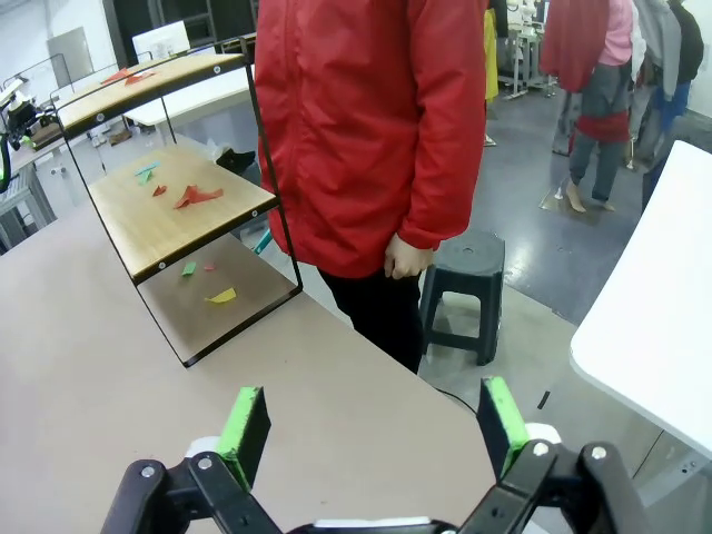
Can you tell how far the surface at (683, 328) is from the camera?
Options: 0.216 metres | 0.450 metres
0.450 metres
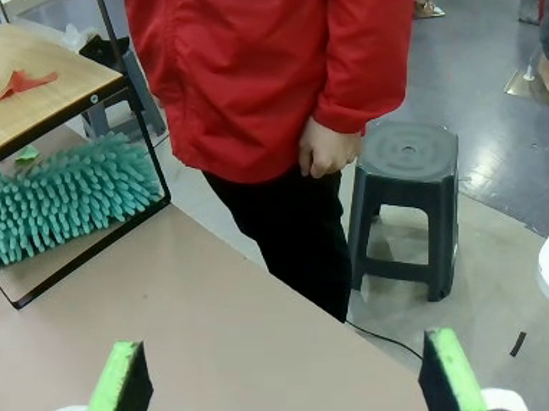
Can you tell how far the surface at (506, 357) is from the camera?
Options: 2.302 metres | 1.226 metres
1.226 metres
